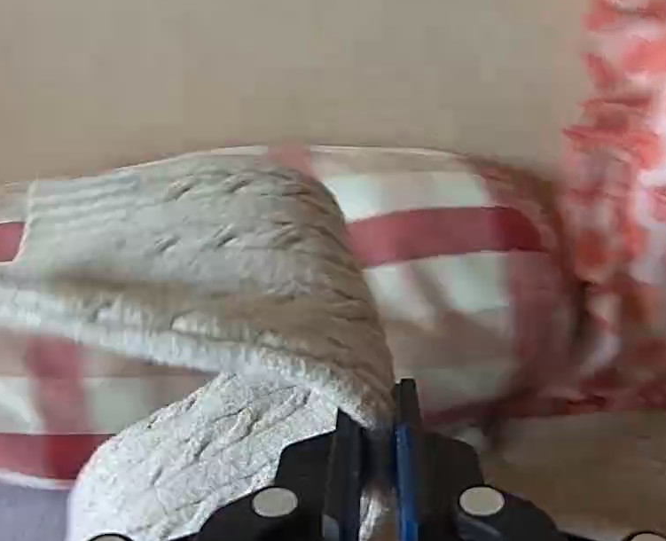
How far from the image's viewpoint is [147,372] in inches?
9.60

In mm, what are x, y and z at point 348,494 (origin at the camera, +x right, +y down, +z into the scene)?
(2, 35, 80)

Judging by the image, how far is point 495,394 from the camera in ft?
0.982

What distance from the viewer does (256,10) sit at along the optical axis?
317mm

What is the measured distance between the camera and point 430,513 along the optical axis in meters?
0.075

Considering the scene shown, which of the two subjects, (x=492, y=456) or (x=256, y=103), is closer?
(x=492, y=456)

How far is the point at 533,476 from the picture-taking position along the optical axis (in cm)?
28.7

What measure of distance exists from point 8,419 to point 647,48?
1.373 feet

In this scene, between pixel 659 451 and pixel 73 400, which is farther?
pixel 659 451

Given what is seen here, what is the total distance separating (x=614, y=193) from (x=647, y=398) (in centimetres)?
14.9

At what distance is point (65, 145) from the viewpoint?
1.163ft

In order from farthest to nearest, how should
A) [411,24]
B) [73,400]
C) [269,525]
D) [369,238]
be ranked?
1. [411,24]
2. [369,238]
3. [73,400]
4. [269,525]

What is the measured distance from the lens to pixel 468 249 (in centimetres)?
27.6

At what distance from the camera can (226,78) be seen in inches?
13.40

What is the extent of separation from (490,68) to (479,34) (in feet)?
0.085

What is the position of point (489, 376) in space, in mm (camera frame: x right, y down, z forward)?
(85, 58, 286)

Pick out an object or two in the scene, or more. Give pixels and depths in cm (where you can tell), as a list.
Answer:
- striped pillow [434, 252]: 27.5 cm
- sleeve [222, 261]

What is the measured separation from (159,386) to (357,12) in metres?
0.251
